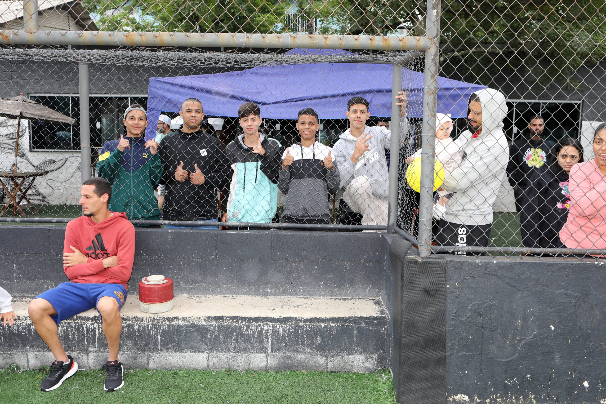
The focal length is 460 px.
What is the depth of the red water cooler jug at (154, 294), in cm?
325.6
